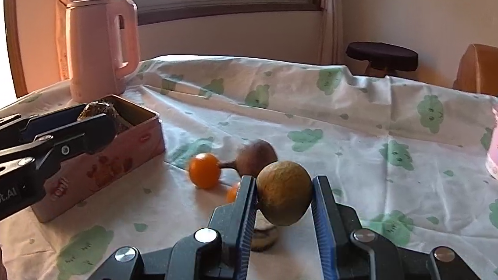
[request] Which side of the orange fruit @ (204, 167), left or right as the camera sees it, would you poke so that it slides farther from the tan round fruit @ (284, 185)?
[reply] right
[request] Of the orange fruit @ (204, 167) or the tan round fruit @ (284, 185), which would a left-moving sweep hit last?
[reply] the orange fruit
